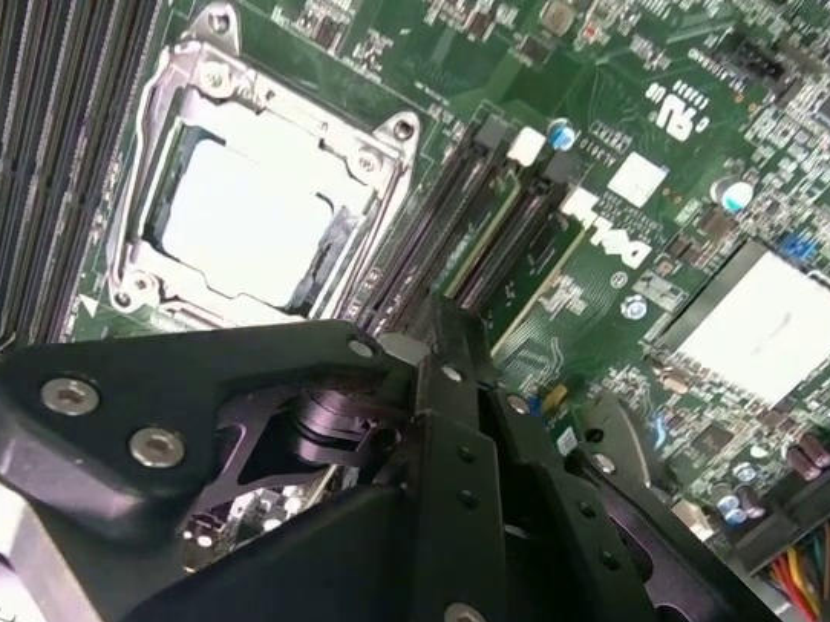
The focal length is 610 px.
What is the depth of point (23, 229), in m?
0.19
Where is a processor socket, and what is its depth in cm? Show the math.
Position in the image: (262, 202)
Edge pixels: (135, 136), (368, 263)
Size in pixels = √((368 - 135)² + (263 - 136)²) = 265 px
Actual size ≈ 7.6 cm
Depth = focal length × actual size / size in pixels = 610 × 7.6 / 265 = 17.5 cm
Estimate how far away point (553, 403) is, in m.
0.21
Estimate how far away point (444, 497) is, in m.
0.08
